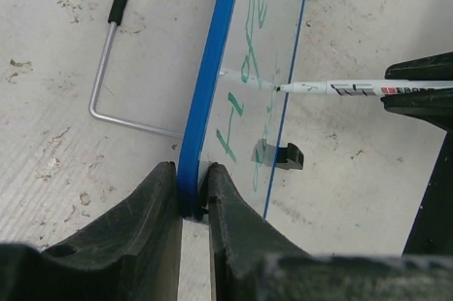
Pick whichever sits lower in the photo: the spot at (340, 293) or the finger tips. The spot at (340, 293).
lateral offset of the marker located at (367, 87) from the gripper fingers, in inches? Right 4.0 inches.
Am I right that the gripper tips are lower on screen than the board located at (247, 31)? Yes.
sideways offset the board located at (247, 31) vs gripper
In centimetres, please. Right 1.9 centimetres.
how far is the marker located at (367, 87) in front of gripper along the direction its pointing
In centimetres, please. 9.9 centimetres.
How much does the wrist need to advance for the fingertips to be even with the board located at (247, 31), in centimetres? 4.2 centimetres.
